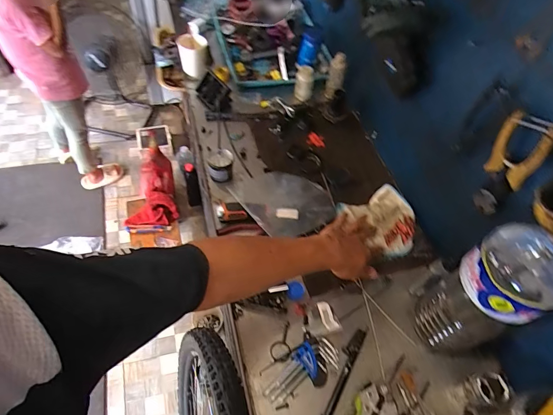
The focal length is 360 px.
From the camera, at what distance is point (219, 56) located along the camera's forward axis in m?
1.033

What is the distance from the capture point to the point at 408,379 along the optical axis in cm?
57.4

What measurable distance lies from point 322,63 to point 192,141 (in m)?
0.972

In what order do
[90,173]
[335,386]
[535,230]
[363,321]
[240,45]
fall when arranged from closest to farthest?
1. [535,230]
2. [335,386]
3. [363,321]
4. [240,45]
5. [90,173]

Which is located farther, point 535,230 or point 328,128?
point 328,128

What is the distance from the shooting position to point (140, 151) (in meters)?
1.778

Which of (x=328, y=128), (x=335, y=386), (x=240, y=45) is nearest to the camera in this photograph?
(x=335, y=386)

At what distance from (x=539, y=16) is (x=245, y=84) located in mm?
635

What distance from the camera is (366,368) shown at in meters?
0.580

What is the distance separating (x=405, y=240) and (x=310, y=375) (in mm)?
308

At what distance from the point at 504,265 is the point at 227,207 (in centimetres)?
45.2

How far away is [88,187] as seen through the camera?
1.676m

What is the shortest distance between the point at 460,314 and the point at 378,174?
1.206ft

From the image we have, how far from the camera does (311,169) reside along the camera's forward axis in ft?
2.628

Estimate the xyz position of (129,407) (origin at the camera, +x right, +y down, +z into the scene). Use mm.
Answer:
(-514, 699, 1224)

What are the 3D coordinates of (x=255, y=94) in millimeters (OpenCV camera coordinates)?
(-56, -295, 937)

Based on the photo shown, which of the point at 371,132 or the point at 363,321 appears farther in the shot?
the point at 371,132

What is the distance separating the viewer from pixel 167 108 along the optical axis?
6.492 feet

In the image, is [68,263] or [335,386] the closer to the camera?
[68,263]

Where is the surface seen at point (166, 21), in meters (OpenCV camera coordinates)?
(-0.356, -0.600, 1.152)

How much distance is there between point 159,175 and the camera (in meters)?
1.514

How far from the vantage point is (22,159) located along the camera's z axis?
173.1 cm

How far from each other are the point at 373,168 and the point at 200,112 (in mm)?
443
